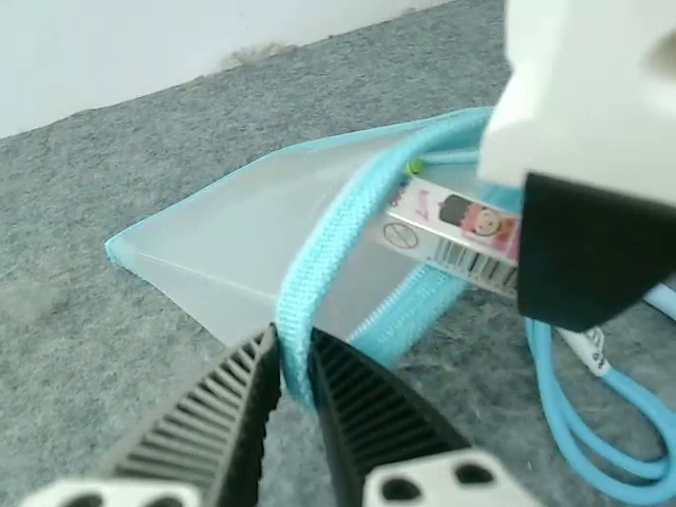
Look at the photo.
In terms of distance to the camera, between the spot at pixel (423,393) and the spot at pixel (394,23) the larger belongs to the spot at pixel (394,23).
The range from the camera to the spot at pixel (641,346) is 19 cm.
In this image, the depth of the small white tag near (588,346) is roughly 19 cm.
